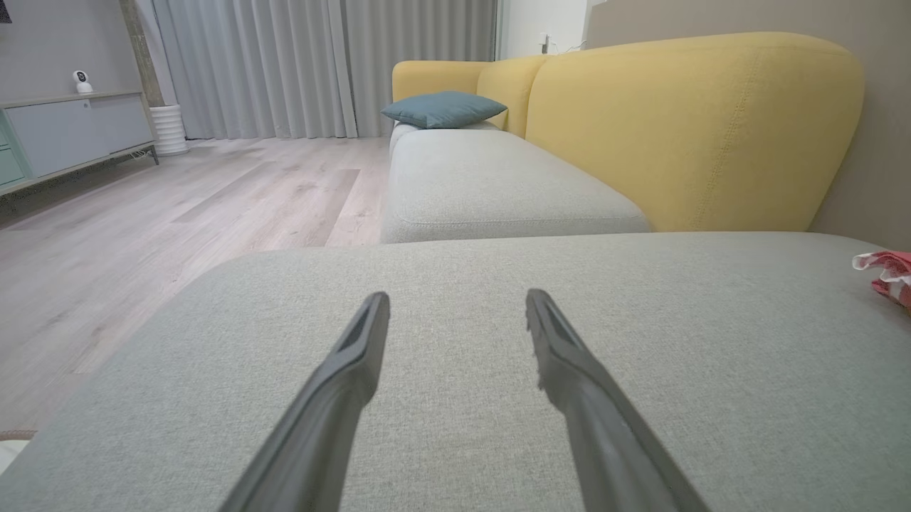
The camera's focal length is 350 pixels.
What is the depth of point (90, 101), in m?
1.842
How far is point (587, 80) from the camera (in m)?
1.050
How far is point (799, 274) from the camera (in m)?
0.397
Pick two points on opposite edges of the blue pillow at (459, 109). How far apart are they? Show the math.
Actual size ~ 64.4 cm
Edge pixels: (382, 109), (504, 109)
Size in pixels = 504 - 382 = 122 px
